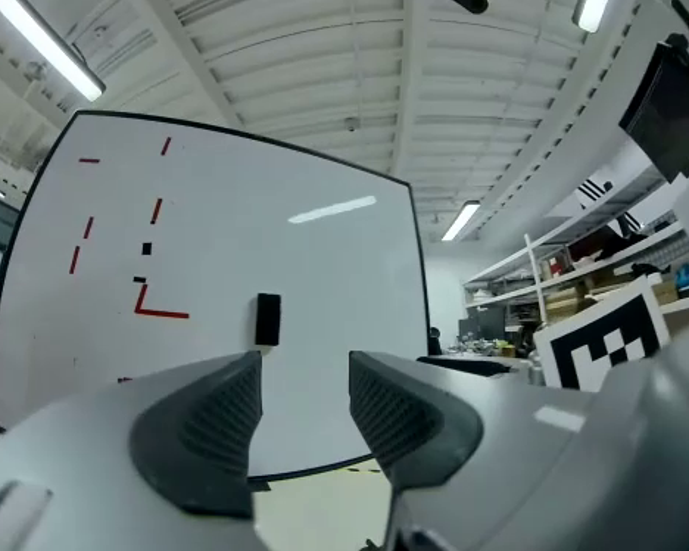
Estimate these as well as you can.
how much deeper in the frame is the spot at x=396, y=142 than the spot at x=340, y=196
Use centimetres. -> approximately 138.7 cm
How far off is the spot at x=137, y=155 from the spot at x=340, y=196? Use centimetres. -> approximately 59.6 cm
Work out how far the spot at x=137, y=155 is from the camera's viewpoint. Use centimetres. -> approximately 36.8 cm
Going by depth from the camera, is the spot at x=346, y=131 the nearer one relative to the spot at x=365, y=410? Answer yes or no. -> no
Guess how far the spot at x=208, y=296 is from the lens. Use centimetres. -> approximately 42.6 cm
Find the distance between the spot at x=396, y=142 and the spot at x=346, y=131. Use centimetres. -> approximately 53.1 cm
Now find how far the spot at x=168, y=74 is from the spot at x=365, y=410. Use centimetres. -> approximately 229.5 cm
